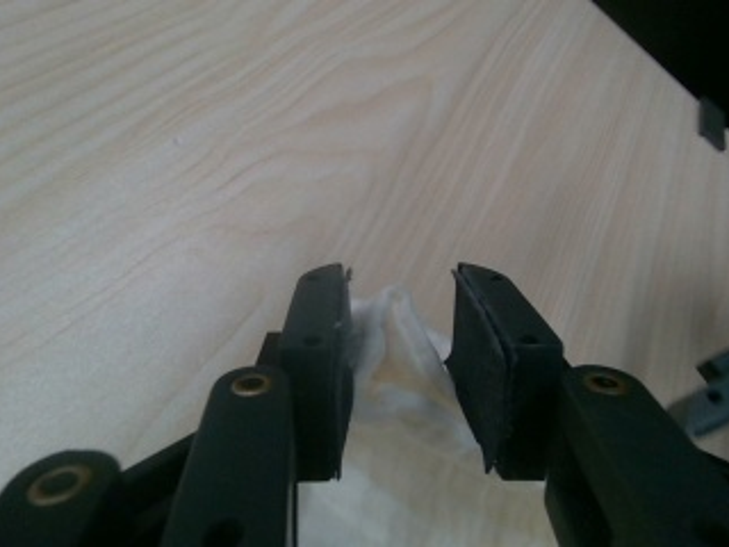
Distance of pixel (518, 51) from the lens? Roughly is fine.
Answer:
about 10 inches
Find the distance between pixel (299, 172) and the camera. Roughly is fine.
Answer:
about 6 inches
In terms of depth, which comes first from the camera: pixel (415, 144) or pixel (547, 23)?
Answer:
pixel (415, 144)
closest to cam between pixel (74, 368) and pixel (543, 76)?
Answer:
pixel (74, 368)
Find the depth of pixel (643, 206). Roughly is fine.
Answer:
about 10 inches
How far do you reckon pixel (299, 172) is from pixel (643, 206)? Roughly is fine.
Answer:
about 7 inches
